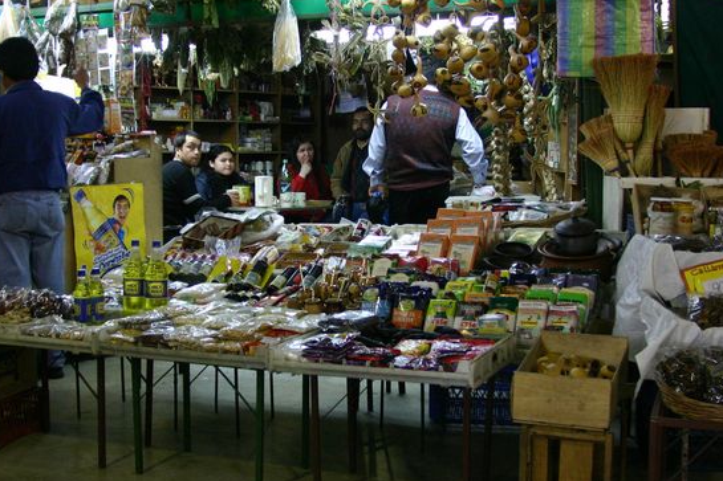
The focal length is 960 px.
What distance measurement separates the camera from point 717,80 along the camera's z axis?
5903 millimetres

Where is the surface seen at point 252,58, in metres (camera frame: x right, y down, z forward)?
(-0.86, -1.44, 7.56)

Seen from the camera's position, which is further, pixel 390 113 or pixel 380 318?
pixel 390 113

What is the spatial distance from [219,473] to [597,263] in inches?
83.9

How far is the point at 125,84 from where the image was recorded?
6.80m

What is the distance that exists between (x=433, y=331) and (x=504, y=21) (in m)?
3.60

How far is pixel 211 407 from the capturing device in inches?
212

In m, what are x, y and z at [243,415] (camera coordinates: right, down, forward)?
(-0.65, 0.96, 5.24)

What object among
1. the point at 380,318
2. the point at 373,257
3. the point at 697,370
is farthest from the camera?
the point at 373,257

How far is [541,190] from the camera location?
7708 millimetres

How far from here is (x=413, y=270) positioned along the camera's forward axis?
4733 millimetres

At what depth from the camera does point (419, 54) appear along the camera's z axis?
300 inches

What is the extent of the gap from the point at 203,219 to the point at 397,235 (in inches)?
51.9

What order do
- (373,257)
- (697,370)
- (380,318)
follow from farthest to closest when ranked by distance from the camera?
(373,257)
(380,318)
(697,370)

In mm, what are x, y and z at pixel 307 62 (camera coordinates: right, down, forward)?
(-520, -1697, 9113)

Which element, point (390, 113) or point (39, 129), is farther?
point (390, 113)

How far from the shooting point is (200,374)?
591cm

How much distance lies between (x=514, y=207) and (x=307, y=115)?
689cm

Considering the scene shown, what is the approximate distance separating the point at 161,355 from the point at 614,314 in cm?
225

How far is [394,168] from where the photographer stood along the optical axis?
6.88 meters

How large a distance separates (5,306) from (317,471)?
1.82m

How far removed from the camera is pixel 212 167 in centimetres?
780
